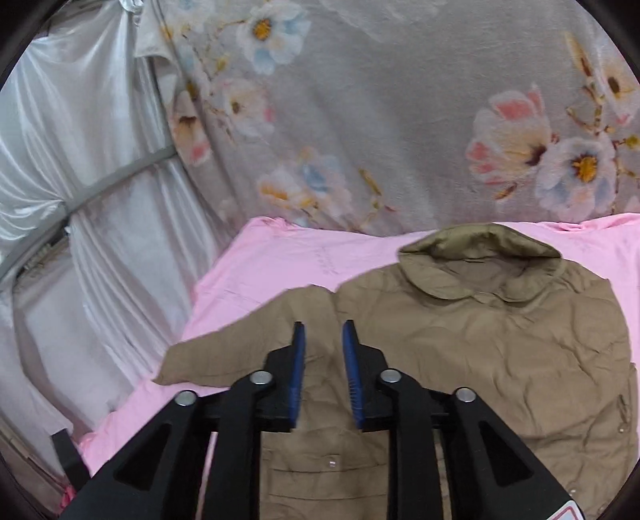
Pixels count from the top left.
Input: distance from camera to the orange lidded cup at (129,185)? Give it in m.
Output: This image doesn't seem to have an orange lidded cup in it.
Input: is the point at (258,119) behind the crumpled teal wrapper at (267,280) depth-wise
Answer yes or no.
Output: I can't see the crumpled teal wrapper here.
Input: Find the grey floral-print cloth and give the pixel.
Output: (401,120)
